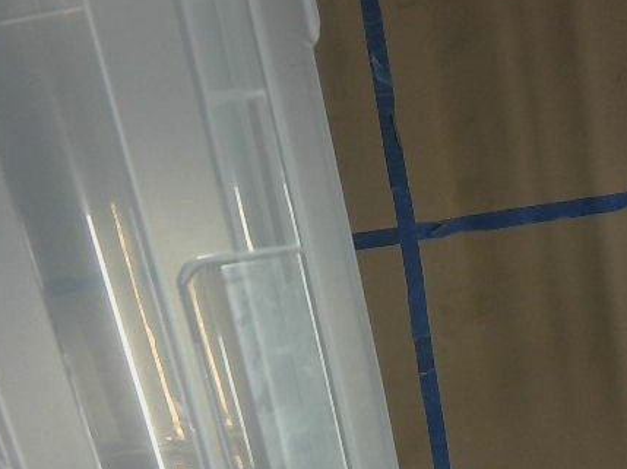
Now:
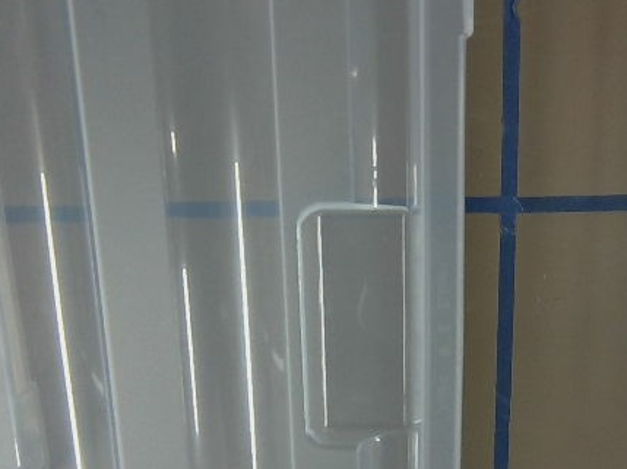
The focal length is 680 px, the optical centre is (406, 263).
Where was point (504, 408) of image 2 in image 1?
out of view
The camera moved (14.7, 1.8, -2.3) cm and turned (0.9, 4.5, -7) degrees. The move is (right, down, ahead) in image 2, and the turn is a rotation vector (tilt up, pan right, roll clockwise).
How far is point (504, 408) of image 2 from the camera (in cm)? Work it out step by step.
Match in image 1: out of view, so can't triangulate
Depth by eye ≈ 44.7 cm
